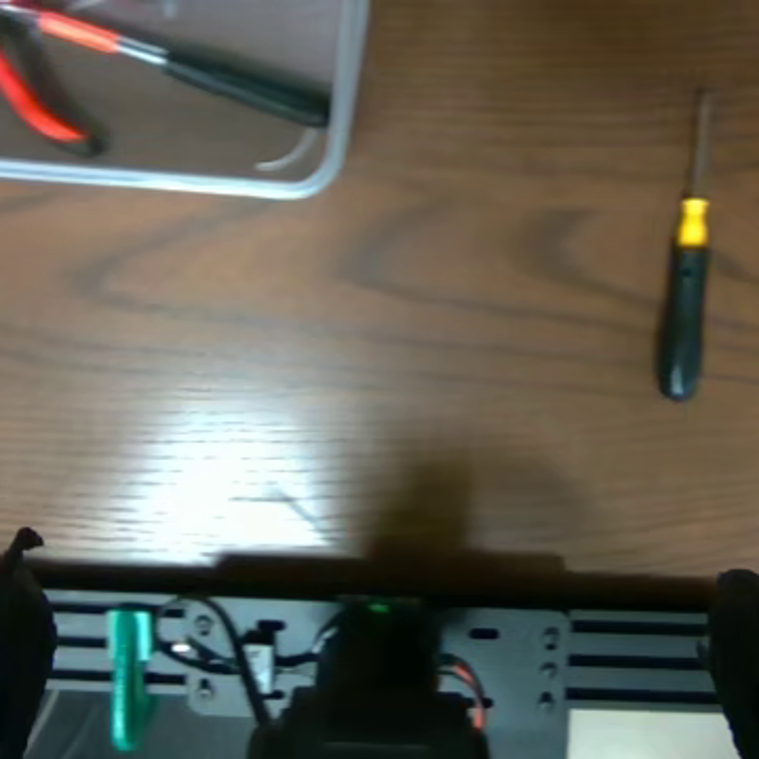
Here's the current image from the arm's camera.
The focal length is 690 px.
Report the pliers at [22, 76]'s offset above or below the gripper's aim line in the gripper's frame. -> up: 6.7 centimeters
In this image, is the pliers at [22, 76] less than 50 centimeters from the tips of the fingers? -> yes
